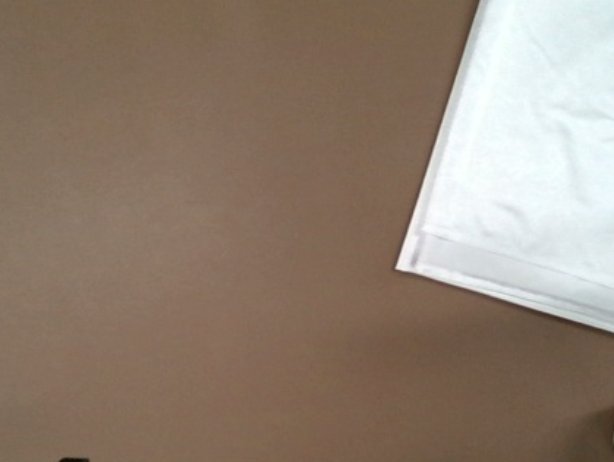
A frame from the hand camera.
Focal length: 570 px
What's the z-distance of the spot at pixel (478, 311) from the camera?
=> 544 millimetres.
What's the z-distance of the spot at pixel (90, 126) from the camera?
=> 549 millimetres.
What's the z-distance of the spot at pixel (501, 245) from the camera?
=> 542 millimetres.
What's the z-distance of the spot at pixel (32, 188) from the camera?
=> 548 millimetres.
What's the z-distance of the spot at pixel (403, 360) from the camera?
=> 544 millimetres.
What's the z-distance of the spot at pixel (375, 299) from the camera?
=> 545 millimetres.
